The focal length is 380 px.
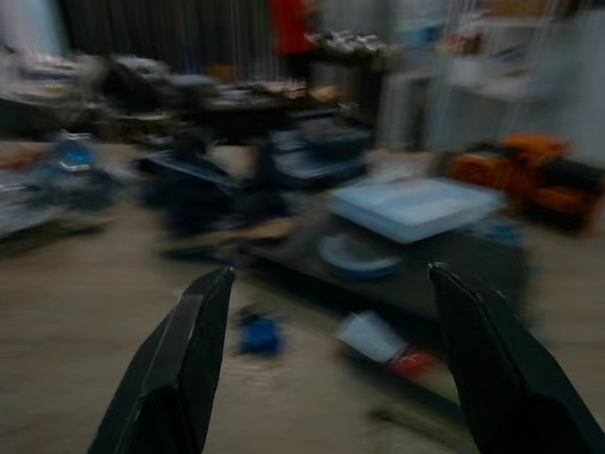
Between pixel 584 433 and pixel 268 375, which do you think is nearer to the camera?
pixel 584 433

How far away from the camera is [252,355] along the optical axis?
0.260 m

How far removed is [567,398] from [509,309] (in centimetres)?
2.0

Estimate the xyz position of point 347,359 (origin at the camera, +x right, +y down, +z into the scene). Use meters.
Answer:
(0.032, 0.089, 0.250)

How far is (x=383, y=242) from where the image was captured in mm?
339

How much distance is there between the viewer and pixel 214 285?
0.307ft

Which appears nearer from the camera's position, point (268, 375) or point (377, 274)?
point (268, 375)

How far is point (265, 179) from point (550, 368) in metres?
0.352

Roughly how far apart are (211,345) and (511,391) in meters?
0.062

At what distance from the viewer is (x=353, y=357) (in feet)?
0.823

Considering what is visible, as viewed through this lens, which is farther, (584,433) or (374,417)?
(374,417)

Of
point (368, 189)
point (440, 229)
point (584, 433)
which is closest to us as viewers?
point (584, 433)

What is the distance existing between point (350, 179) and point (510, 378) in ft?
1.507

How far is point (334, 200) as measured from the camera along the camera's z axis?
389 millimetres

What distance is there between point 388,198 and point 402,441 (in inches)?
9.23

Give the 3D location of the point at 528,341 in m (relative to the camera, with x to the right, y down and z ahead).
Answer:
(0.045, 0.023, 0.073)

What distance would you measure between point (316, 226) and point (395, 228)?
76 mm

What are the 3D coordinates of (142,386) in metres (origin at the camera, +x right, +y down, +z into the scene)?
(-0.027, 0.028, 0.065)

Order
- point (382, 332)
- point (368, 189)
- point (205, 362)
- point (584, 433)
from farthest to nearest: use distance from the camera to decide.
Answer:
point (368, 189) > point (382, 332) > point (205, 362) > point (584, 433)

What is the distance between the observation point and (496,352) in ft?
0.243

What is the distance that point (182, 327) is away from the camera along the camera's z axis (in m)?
0.077

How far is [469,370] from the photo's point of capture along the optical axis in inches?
3.28

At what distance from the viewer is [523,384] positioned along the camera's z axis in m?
0.067
